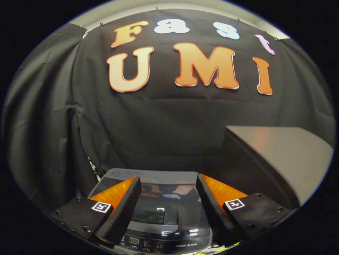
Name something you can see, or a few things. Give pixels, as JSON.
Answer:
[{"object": "washing machine", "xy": [165, 212]}]

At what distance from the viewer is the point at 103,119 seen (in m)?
0.661

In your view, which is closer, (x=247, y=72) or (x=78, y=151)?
(x=247, y=72)

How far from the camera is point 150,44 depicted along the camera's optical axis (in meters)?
0.492

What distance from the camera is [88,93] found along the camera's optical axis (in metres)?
0.601

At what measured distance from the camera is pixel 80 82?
562 mm

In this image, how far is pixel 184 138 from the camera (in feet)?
2.065

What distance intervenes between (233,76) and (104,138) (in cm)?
92.8

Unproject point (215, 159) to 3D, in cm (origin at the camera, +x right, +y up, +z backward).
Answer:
(29.0, -22.7, -64.2)

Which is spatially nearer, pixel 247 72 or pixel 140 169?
pixel 247 72

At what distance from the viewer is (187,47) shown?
47.4 centimetres

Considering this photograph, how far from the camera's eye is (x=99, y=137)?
2.252ft

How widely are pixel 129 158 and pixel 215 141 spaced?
566mm

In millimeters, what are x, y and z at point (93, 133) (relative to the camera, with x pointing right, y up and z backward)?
(-533, -44, -663)

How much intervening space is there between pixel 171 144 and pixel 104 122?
1.542ft

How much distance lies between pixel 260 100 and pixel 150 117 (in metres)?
0.689

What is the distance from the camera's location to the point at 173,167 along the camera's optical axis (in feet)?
2.271

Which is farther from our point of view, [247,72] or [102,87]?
[102,87]
